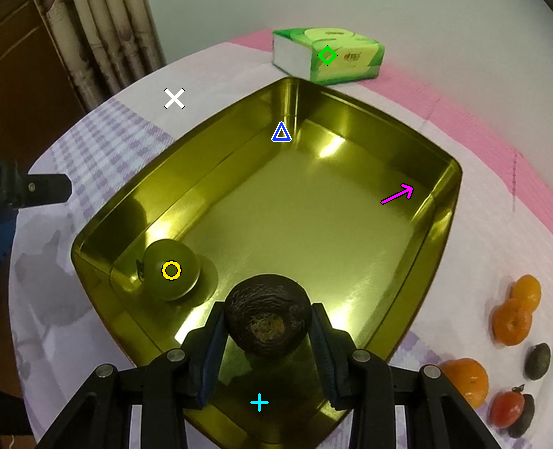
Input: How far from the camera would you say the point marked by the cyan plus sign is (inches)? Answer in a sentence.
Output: The camera is separated from the point marked by the cyan plus sign by 4.5 inches.
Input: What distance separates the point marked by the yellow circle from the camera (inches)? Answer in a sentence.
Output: Measured from the camera, the point marked by the yellow circle is 4.9 inches away.
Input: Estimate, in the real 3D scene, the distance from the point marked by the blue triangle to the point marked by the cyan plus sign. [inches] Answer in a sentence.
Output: The distance of the point marked by the blue triangle from the point marked by the cyan plus sign is about 8.7 inches.
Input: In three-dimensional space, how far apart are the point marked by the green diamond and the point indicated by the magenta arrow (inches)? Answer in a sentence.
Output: As the crow flies, the point marked by the green diamond to the point indicated by the magenta arrow is 7.4 inches.
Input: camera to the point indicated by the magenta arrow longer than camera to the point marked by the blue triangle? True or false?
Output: False.
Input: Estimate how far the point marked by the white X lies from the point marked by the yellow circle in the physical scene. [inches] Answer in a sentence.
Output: The segment joining the point marked by the yellow circle and the point marked by the white X has a length of 10.0 inches.
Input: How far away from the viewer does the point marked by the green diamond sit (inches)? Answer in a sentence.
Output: The point marked by the green diamond lies at roughly 9.5 inches from the camera.
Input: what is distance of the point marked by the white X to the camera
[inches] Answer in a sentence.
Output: The point marked by the white X has a depth from the camera of 10.7 inches.
